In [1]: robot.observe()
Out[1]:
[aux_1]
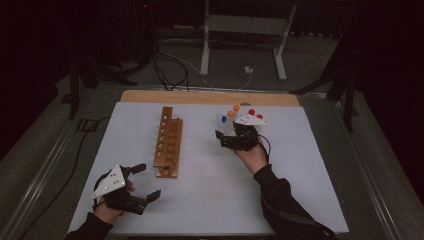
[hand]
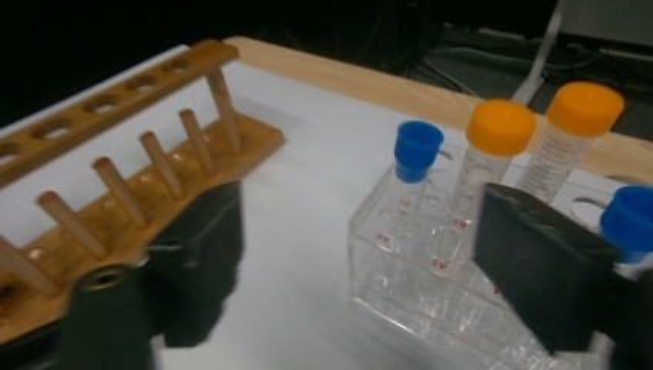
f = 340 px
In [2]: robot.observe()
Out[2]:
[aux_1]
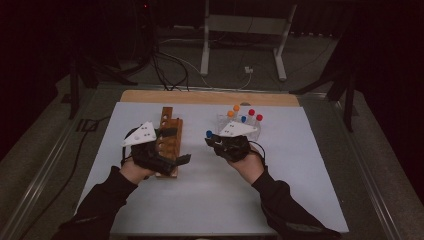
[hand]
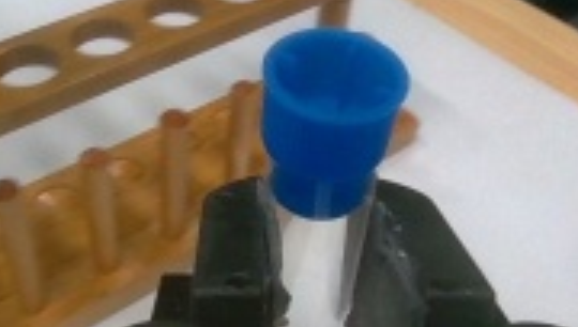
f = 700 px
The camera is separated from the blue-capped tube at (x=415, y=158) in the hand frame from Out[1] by 117 millimetres.
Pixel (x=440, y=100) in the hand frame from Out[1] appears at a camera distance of 379 millimetres.
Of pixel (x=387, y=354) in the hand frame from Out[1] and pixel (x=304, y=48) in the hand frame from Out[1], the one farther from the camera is pixel (x=304, y=48) in the hand frame from Out[1].
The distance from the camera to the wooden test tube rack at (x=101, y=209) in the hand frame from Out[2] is 230 millimetres.
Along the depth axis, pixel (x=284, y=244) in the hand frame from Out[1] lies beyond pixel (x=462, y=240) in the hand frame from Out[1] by 89 millimetres.
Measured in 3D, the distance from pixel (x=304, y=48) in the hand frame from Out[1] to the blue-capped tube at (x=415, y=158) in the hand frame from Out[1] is 1511 millimetres.
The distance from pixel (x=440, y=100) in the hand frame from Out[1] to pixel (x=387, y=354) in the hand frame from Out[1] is 291 millimetres.
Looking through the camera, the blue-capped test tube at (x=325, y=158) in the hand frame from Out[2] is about 66 millimetres away.
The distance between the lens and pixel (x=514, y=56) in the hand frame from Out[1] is 1685 millimetres.
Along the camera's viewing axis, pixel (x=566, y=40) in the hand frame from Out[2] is 470 millimetres out.
